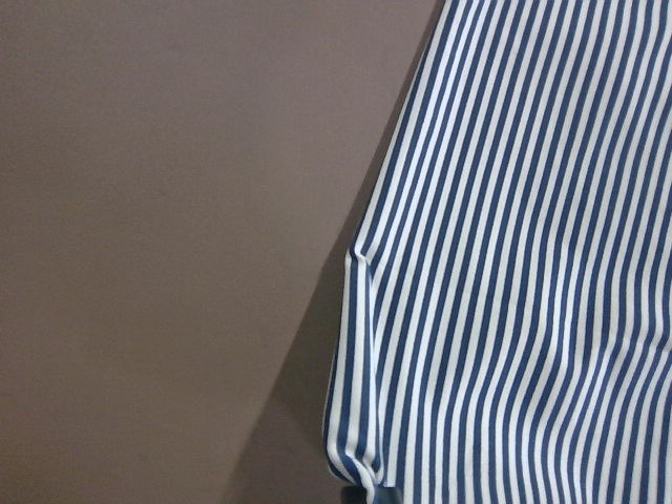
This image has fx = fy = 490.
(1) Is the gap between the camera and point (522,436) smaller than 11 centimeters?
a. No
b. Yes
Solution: a
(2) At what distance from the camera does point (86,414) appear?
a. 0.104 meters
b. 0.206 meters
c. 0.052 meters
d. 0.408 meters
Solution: b
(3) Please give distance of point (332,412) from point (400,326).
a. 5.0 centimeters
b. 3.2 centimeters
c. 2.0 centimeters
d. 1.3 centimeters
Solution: a
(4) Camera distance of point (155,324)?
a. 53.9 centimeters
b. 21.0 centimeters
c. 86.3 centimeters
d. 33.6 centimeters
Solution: b
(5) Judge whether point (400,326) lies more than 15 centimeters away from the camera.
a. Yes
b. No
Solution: a
